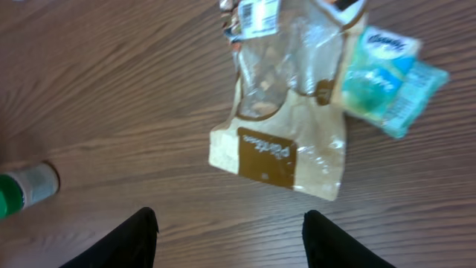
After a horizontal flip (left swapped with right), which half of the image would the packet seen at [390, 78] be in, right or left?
left
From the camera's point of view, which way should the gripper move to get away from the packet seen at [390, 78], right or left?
left
